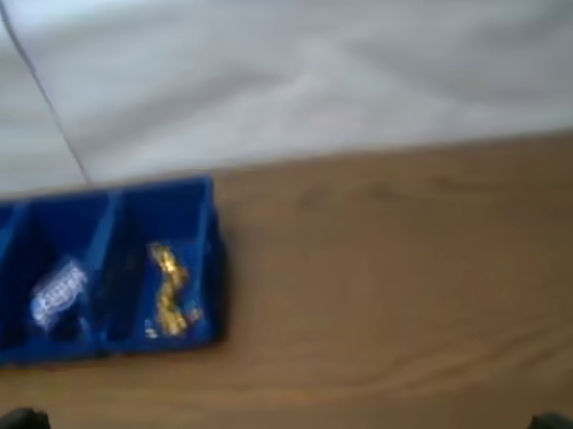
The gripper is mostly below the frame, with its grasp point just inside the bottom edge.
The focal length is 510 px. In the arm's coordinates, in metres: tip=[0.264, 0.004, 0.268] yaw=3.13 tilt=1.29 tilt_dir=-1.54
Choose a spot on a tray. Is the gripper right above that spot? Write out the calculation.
Tray: at (30, 350)
Where the gripper would land: below the picture
Offset right in the picture ~ -0.262 m
Offset up in the picture ~ 0.201 m
Picture right, in the arm's axes = (cos(yaw), sin(yaw)) = (cos(3.13), sin(3.13)) = (-1.000, 0.012)
Picture up, in the arm's axes = (-sin(yaw), cos(yaw)) = (-0.012, -1.000)
Move = offset right * picture right + offset up * picture up = -0.262 * (-1.000, 0.012) + 0.201 * (-0.012, -1.000) = (0.260, -0.204) m
Goal = tip + move = (0.264, 0.004) + (0.260, -0.204) = (0.524, -0.200) m
Distance to move = sqrt(0.260**2 + (-0.204)**2) = 0.330 m
Lined up (within 0.02 m)? 0.330 >= 0.02, so no
